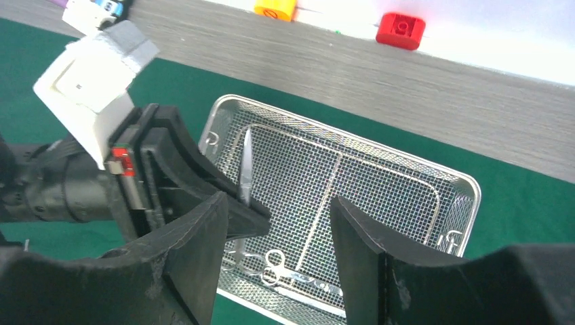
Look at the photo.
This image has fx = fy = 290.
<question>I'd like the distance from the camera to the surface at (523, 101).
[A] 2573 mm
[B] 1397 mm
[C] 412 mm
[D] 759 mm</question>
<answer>[C] 412 mm</answer>
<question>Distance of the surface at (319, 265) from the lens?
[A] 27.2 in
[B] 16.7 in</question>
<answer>[B] 16.7 in</answer>
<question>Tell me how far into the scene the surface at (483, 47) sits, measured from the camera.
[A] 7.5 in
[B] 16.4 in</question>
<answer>[B] 16.4 in</answer>
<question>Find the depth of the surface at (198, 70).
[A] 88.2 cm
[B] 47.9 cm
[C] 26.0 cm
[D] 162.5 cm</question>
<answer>[B] 47.9 cm</answer>
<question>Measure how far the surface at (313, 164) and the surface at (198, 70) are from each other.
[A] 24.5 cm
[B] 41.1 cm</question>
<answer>[A] 24.5 cm</answer>
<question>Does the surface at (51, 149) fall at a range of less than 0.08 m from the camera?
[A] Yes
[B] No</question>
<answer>[B] No</answer>
